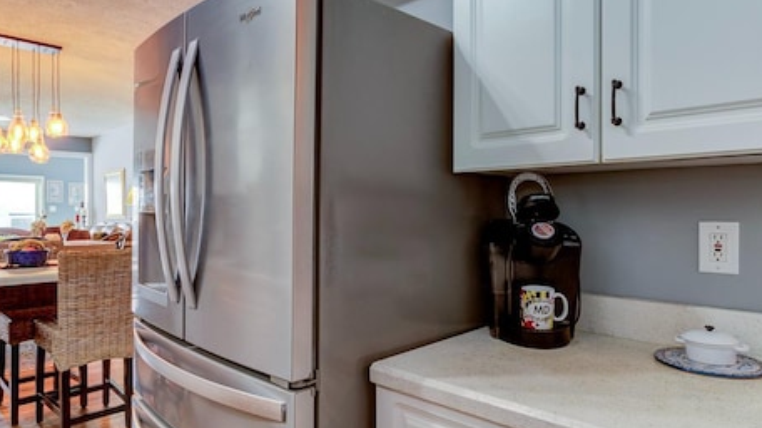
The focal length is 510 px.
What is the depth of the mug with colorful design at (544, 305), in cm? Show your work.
Edges: (519, 307), (569, 307)
Real size ≈ 13.1 cm
Size in pixels = 569 - 519 = 50 px
Depth = focal length · real size / size in pixels = 510 · 13.1 / 50 = 133.6 cm
